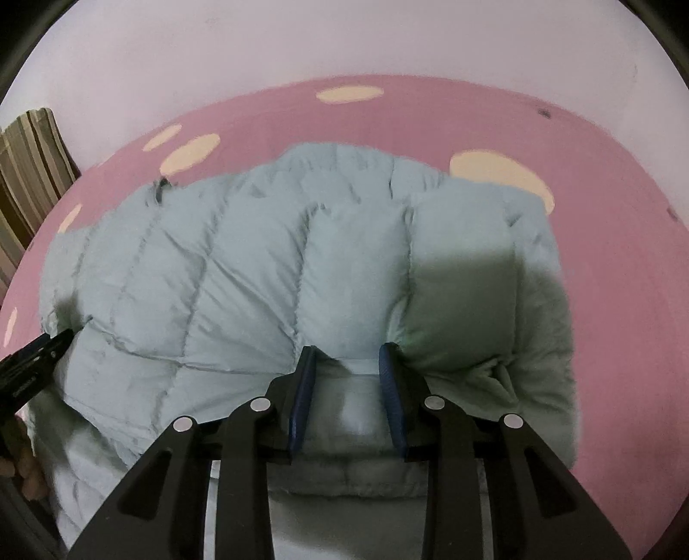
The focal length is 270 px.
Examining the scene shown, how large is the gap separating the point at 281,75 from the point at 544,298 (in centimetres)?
64.5

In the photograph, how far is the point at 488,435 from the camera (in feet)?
0.208

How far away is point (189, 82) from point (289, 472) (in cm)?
77.7

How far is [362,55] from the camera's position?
41.8cm

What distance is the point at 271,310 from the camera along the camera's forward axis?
0.427ft

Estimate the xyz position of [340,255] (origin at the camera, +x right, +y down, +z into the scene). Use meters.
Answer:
(-0.004, -0.014, 0.137)

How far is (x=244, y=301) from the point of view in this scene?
133 millimetres

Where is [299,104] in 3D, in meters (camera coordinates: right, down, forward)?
(-0.077, -0.285, 0.351)

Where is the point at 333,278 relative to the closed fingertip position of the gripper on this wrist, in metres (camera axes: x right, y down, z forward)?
(-0.008, -0.039, 0.003)

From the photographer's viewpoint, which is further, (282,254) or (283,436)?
(282,254)

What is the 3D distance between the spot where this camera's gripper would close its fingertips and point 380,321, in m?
0.026

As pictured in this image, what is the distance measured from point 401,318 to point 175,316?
12.6 centimetres

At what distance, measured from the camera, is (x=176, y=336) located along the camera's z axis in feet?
0.415

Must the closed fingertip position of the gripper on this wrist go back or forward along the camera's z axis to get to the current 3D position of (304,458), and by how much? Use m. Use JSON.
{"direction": "back", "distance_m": 0.041}

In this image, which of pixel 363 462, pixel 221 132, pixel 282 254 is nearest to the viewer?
pixel 363 462

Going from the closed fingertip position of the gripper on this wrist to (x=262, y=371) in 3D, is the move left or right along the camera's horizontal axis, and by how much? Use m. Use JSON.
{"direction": "left", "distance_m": 0.041}

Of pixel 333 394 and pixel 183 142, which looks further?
pixel 183 142

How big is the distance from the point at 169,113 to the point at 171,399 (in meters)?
0.765

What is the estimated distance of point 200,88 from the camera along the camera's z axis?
18.03 inches

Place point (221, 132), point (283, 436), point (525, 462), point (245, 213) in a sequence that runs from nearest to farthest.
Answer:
point (525, 462) → point (283, 436) → point (245, 213) → point (221, 132)

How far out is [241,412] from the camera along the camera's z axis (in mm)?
72

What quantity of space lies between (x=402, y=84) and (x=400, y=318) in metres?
0.465

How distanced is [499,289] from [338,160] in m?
0.157

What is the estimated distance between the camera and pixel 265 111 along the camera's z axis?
35.5cm

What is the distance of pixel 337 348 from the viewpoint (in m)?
0.118

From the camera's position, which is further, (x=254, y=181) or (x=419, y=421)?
(x=254, y=181)

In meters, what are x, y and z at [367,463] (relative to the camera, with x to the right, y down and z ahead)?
(0.008, 0.070, 0.087)
